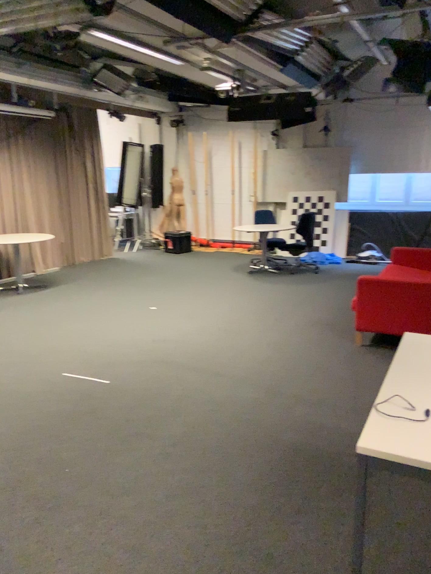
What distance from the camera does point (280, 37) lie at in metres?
4.34

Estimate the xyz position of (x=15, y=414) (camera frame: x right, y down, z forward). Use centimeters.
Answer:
(-130, 83, 316)

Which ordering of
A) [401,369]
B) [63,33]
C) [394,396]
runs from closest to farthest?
[394,396]
[401,369]
[63,33]

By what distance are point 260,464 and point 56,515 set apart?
104cm

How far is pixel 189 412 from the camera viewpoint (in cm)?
319

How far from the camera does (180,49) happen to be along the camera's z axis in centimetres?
479

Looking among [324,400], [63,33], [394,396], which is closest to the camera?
[394,396]

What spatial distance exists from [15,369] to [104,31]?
2907mm

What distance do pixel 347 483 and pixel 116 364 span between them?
7.12ft

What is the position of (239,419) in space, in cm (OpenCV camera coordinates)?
(15, 84, 310)

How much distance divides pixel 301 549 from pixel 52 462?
1387 millimetres

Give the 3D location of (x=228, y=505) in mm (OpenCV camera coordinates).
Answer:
(59, 1025, 2281)

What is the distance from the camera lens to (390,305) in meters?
4.23

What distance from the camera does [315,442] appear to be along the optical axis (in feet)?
9.27

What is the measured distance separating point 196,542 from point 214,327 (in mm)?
2969

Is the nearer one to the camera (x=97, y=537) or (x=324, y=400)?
(x=97, y=537)

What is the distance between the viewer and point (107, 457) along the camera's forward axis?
2.67m

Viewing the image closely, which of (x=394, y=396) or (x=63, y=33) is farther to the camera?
(x=63, y=33)

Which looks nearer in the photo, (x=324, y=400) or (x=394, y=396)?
(x=394, y=396)

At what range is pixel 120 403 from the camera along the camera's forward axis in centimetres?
332

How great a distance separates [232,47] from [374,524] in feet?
13.6

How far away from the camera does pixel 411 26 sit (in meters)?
4.05

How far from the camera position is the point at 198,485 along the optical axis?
244 cm
